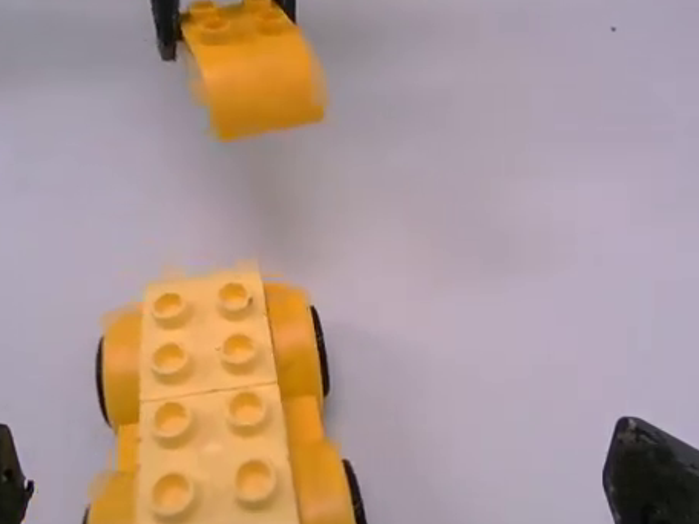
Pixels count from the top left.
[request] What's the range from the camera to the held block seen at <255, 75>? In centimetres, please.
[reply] ~16.5 centimetres
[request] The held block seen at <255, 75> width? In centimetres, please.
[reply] ~3.3 centimetres
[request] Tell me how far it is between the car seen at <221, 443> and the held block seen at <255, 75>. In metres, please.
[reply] ~0.096 metres
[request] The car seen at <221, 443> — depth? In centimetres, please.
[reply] ~12.8 centimetres
